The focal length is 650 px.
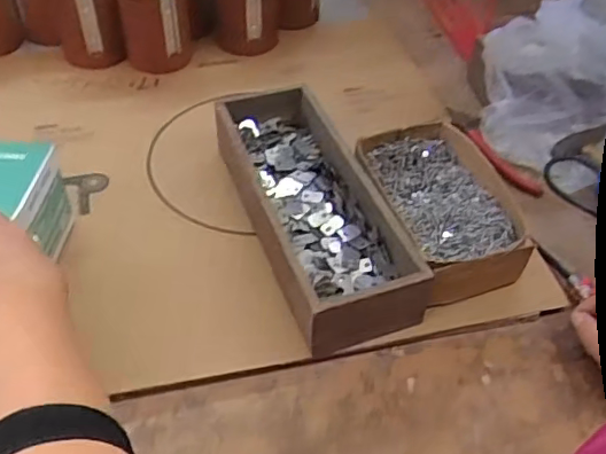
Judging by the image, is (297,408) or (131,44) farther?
(131,44)

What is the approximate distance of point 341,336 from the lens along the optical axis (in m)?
0.517

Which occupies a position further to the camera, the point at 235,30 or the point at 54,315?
the point at 235,30

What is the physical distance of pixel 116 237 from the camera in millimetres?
598

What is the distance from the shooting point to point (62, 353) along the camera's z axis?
32.6cm

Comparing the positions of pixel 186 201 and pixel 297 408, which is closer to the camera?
pixel 297 408

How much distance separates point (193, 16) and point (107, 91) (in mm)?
135

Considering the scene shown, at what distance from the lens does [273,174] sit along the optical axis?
25.11 inches

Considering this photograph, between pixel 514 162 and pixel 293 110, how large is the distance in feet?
0.806

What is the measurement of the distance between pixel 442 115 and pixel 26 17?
1.633ft

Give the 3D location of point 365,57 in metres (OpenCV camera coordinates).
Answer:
(0.081, -0.220, 0.842)

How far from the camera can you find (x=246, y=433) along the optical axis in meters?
0.491

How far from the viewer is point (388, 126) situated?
2.481 ft

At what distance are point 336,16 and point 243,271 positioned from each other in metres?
0.546

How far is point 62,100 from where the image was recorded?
75.2 cm

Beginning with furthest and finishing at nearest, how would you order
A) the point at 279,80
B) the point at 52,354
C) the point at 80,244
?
the point at 279,80 → the point at 80,244 → the point at 52,354

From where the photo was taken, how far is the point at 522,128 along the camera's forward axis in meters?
0.707

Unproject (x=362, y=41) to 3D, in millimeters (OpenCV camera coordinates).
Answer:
(80, -251, 879)

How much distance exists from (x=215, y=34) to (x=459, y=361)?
0.512 meters

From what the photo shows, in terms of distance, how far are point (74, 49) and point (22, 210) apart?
339 millimetres

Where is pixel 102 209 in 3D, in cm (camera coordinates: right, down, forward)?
(-19.2, -1.7, 62.3)

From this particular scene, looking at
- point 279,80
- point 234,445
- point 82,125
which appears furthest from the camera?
point 279,80

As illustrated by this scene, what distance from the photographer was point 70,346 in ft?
1.089
